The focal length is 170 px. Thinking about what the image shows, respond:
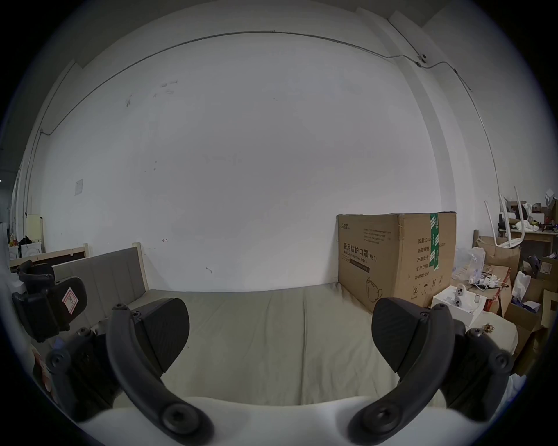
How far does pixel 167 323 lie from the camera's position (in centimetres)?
6.2

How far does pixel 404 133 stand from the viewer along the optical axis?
1.137 metres

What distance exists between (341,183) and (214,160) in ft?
3.034

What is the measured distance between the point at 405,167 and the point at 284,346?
1.629 m

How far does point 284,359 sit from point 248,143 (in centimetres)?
122.4

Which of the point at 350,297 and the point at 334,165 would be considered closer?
the point at 350,297

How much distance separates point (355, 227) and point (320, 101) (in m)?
1.043

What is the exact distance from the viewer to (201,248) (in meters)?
1.051

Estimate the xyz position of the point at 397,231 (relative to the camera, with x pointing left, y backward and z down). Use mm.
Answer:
(-467, -543, 32)

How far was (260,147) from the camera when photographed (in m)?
1.066

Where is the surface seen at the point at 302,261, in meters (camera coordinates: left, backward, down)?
(-0.165, -1.117, 0.263)

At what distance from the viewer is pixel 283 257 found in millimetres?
1104

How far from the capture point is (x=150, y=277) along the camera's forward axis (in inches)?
39.64

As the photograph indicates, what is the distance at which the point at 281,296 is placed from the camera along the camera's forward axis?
977 mm

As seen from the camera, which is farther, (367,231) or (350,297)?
(350,297)

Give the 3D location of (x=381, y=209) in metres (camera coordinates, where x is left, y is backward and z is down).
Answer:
(-0.820, -1.155, -0.113)

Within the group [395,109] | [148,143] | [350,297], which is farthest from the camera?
[395,109]

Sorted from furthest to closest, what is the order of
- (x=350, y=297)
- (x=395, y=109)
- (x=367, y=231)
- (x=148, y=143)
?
(x=395, y=109) → (x=148, y=143) → (x=350, y=297) → (x=367, y=231)

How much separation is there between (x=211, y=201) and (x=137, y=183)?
0.706 meters

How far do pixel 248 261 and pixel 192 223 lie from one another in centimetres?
47.2

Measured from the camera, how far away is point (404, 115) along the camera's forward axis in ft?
3.700

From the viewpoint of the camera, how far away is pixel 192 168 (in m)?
1.027
